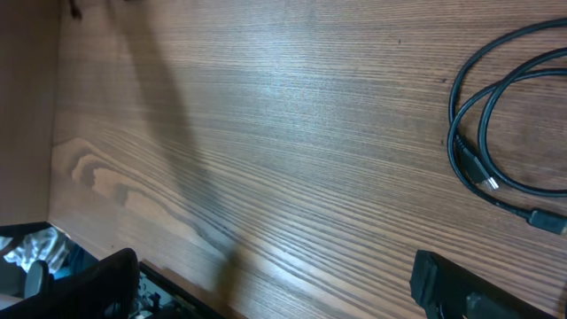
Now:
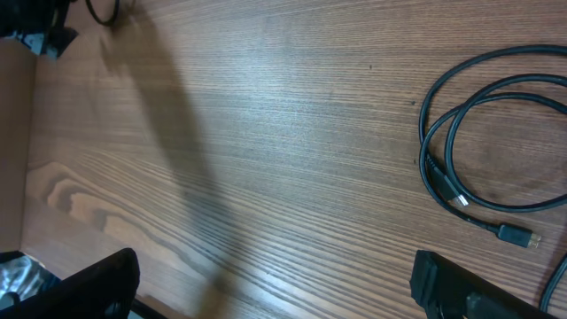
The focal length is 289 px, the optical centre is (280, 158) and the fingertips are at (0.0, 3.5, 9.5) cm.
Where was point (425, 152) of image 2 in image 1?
[454, 133]
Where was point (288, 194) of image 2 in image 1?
[307, 173]
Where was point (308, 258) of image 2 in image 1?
[326, 237]
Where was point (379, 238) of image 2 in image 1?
[400, 220]
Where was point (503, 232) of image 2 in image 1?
[535, 218]
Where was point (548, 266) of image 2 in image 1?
out of view
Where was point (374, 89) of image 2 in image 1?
[402, 66]
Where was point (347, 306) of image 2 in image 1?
[364, 286]
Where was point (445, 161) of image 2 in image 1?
[478, 143]
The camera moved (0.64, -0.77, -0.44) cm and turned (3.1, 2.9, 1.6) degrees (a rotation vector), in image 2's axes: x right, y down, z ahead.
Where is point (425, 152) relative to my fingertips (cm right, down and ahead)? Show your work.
Match in image 1: (454, 133)
Lens distortion: small
Corrected for the turn = (454, 133) rotated by (-3.1, -2.9, -1.6) degrees = (434, 145)
Disparity in x = 434 - 425 = 9 px, too small to triangulate
Depth by eye: about 26.7 cm
Right of the camera = (x - centre x) * depth / focal length = (425 - 280) * 26.7 / 289 = 13.4 cm
Down from the camera = (y - centre y) * depth / focal length = (152 - 158) * 26.7 / 289 = -0.6 cm
Offset = (right, down, depth) - fingertips = (13.4, -0.6, 26.7) - (0.0, 3.5, 9.5) = (13.4, -4.1, 17.2) cm
Is that point where the fingertips would close? no
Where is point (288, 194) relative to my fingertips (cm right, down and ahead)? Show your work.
Match in image 1: (307, 173)
Lens distortion: small
Corrected for the turn = (307, 173) rotated by (-3.1, -2.9, -1.6) degrees = (293, 188)
Disparity in y = 188 - 194 = -6 px, too small to triangulate
Depth by eye: about 34.5 cm
Right of the camera = (x - centre x) * depth / focal length = (288 - 280) * 34.5 / 289 = 1.0 cm
Down from the camera = (y - centre y) * depth / focal length = (194 - 158) * 34.5 / 289 = 4.3 cm
Offset = (right, down, depth) - fingertips = (1.0, 4.3, 34.5) - (0.0, 3.5, 9.5) = (1.0, 0.8, 25.0) cm
Is that point where the fingertips would close? no
